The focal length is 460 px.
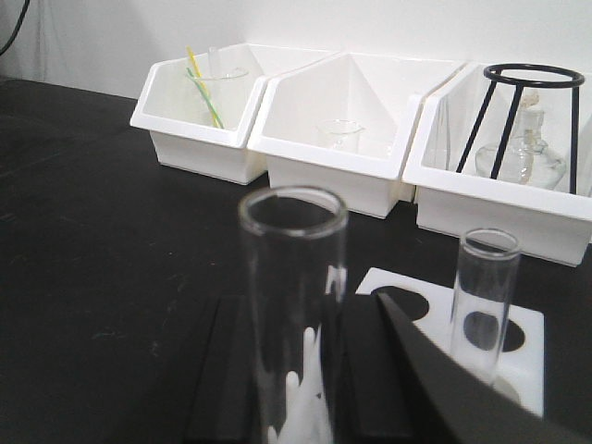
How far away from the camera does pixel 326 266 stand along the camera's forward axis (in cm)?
9.0

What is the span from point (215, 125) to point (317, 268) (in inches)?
20.12

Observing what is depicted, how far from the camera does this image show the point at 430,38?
1.813 feet

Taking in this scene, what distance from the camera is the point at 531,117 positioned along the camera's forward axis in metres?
0.416

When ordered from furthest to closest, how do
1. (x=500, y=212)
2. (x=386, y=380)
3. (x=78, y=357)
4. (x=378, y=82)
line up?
(x=378, y=82), (x=500, y=212), (x=78, y=357), (x=386, y=380)

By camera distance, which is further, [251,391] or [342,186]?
[342,186]

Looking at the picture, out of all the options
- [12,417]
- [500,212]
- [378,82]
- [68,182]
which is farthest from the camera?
[378,82]

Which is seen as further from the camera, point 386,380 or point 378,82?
point 378,82

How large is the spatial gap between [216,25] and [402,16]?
28.4 cm

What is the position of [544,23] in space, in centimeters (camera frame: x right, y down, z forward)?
(26.4, -19.8, 49.2)

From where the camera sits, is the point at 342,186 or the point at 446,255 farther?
the point at 342,186

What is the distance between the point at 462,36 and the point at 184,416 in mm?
561

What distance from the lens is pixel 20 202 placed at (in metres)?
0.475

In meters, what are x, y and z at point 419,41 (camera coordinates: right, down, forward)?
(0.150, -0.204, 0.561)

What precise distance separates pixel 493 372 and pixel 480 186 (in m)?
0.232

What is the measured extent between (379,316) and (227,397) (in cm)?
4.6

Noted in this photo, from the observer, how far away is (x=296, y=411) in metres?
0.101

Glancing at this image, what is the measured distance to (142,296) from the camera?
0.340 meters

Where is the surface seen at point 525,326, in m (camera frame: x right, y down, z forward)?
(0.086, 0.045, 0.174)

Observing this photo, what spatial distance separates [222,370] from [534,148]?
0.424 metres

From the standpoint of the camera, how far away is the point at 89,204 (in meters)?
0.468

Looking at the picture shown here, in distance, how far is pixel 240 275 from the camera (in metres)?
0.362

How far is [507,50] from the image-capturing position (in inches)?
20.46
